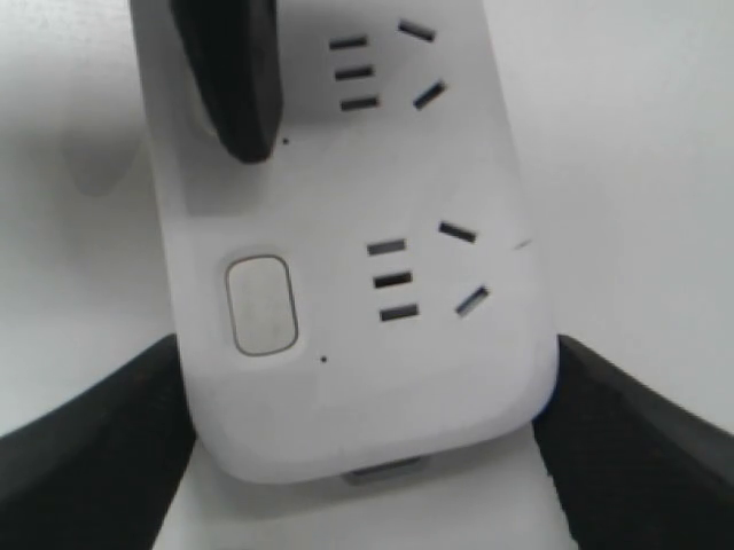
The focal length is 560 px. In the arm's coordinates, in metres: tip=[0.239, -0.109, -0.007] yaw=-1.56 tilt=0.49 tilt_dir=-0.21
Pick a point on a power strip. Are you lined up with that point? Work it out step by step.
Power strip: at (360, 304)
Spot straight below the gripper: (372, 399)
Gap right in the image ≈ -0.005 m
Gap up in the image ≈ 0.020 m
Image right, in the arm's axes = (cos(yaw), sin(yaw)) = (cos(-1.56), sin(-1.56)) = (0.011, -1.000)
Image up, in the arm's axes = (-sin(yaw), cos(yaw)) = (1.000, 0.011)
Move = gap right × image right + gap up × image up = -0.005 × (0.011, -1.000) + 0.020 × (1.000, 0.011) = (0.020, 0.005) m
Target = tip + move = (0.239, -0.109) + (0.020, 0.005) = (0.259, -0.104) m
Distance to move = √(0.020² + 0.005²) = 0.021 m
Lined up (within 0.02 m)? 0.021 ≥ 0.02, so no
